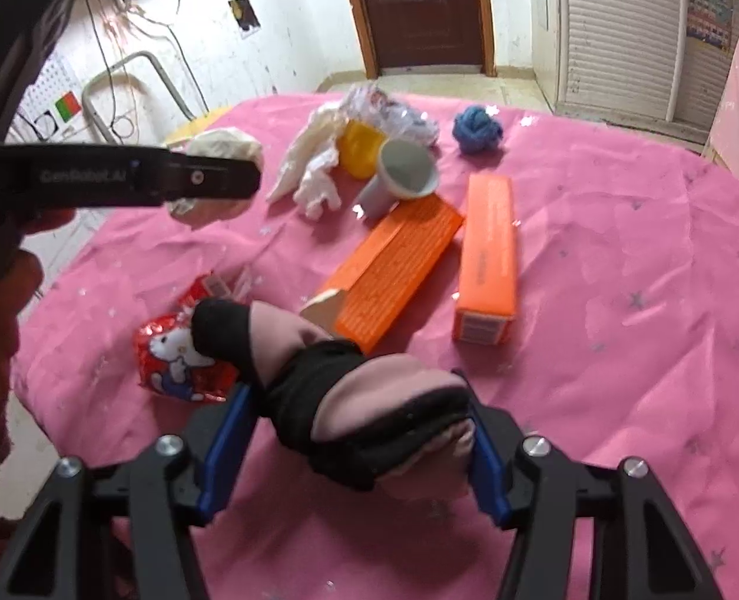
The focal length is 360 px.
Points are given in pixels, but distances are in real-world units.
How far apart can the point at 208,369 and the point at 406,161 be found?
0.138m

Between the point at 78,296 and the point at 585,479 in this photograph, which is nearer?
the point at 585,479

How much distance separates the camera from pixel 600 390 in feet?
0.420

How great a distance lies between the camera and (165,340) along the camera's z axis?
0.458ft

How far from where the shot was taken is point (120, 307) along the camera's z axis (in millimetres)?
204

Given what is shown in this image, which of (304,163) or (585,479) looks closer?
(585,479)

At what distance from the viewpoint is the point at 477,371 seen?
145mm

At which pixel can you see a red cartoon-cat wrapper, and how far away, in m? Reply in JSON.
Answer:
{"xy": [181, 354], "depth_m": 0.138}

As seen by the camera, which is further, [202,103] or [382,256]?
[202,103]

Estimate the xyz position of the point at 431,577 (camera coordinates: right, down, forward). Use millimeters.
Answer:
(23, 98, 99)

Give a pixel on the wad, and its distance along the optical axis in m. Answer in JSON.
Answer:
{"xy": [222, 145], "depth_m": 0.155}

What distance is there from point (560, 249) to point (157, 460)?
196mm

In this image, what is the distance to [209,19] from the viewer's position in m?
1.067

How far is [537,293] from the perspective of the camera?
0.162m

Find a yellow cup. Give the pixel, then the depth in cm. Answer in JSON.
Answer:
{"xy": [361, 148], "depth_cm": 21.7}

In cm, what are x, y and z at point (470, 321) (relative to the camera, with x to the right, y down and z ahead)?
(4.0, 0.9, 14.1)

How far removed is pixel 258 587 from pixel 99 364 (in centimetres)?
16.2

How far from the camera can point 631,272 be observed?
157mm

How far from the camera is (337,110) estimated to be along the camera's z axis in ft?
0.693

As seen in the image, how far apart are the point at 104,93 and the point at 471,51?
2218 mm
